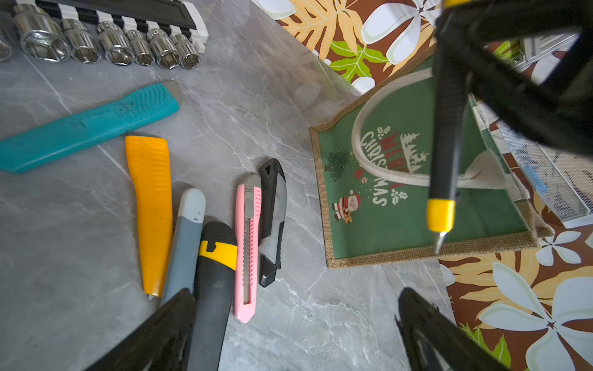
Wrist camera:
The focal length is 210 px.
Prompt: how about the teal knife @ (71,132), up or down from the gripper axis in the gripper cam? Format: JSON
Response: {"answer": "up"}

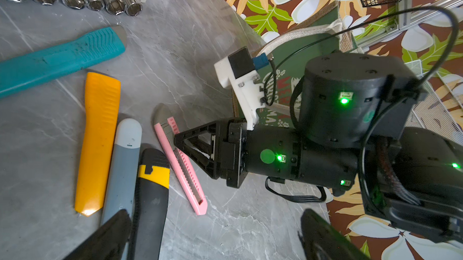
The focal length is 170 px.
Prompt: how about the teal knife @ (60,65), up or down from the gripper axis in the gripper cam? Format: JSON
Response: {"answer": "up"}

